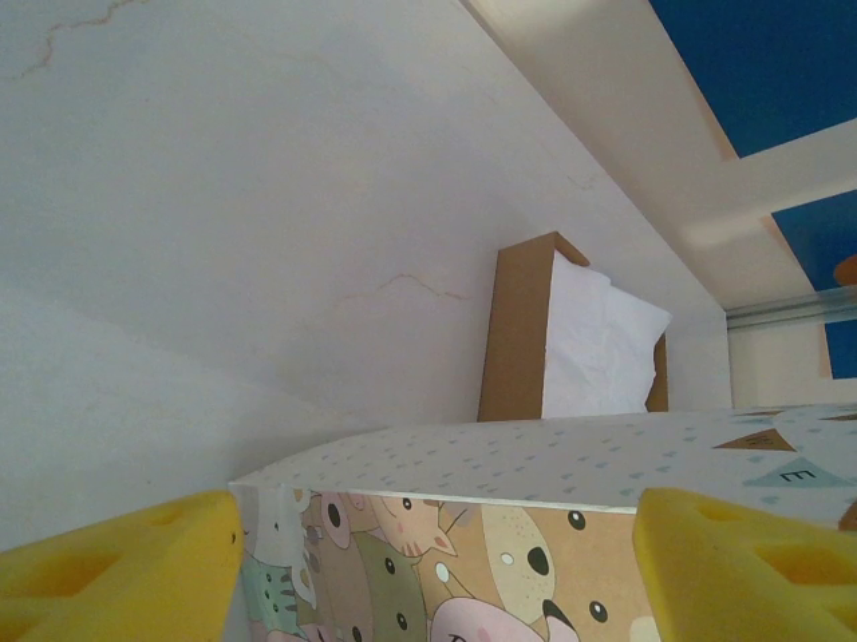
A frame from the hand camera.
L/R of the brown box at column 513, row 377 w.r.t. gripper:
right
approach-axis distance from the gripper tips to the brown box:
10.2 inches
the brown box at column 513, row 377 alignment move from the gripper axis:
right: 2.3 inches / down: 5.2 inches
